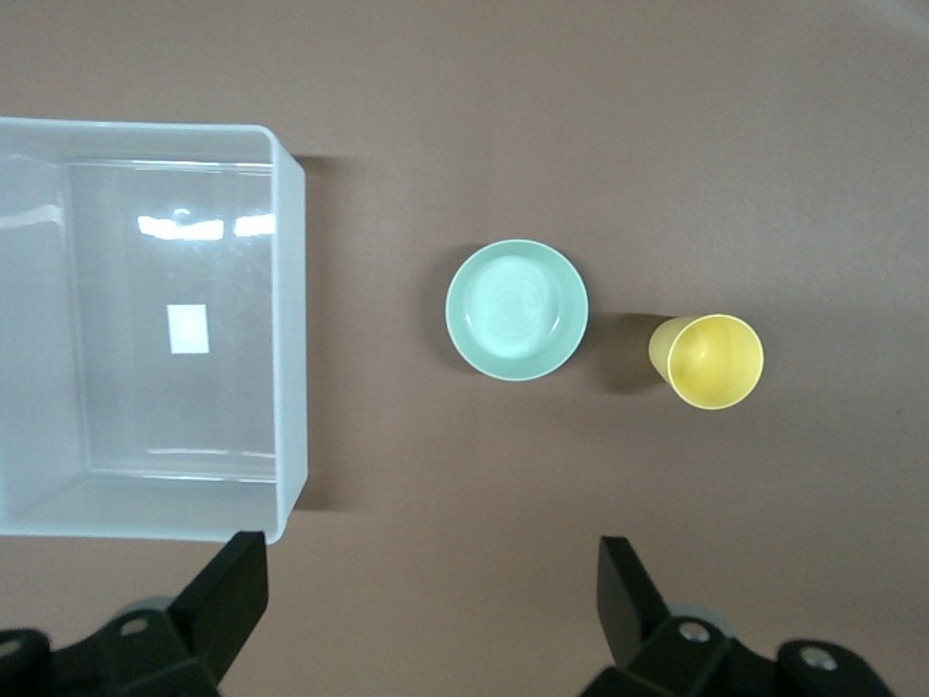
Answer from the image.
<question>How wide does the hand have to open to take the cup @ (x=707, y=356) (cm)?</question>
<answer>Around 8.9 centimeters, I'd say.</answer>
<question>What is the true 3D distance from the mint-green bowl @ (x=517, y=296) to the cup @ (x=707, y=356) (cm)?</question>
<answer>About 18.0 centimeters apart.</answer>
